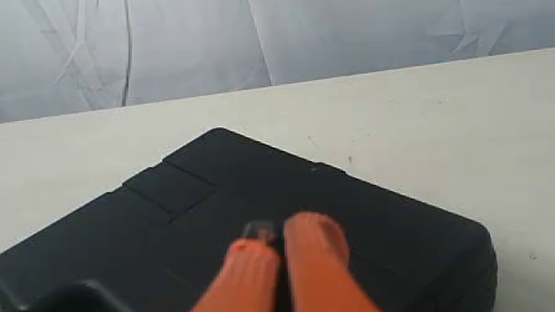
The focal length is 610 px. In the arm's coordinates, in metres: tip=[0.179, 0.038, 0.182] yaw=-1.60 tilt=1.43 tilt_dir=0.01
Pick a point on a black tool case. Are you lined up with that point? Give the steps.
Black tool case: pixel (120, 293)
Where the gripper would land if lowered straight down: below the picture
Offset right in the picture ≈ -0.129 m
Offset up in the picture ≈ 0.162 m
Picture right, in the arm's axes = (cos(yaw), sin(yaw)) = (cos(-1.60), sin(-1.60)) = (-0.029, -1.000)
Picture up, in the arm's axes = (-sin(yaw), cos(yaw)) = (1.000, -0.029)
Move = offset right × picture right + offset up × picture up = -0.129 × (-0.029, -1.000) + 0.162 × (1.000, -0.029) = (0.166, 0.124) m
New position = tip + move = (0.179, 0.038) + (0.166, 0.124) = (0.345, 0.162) m
Distance to move = √(0.166² + 0.124²) = 0.207 m
Lined up (within 0.02 m)? 0.207 ≥ 0.02, so no
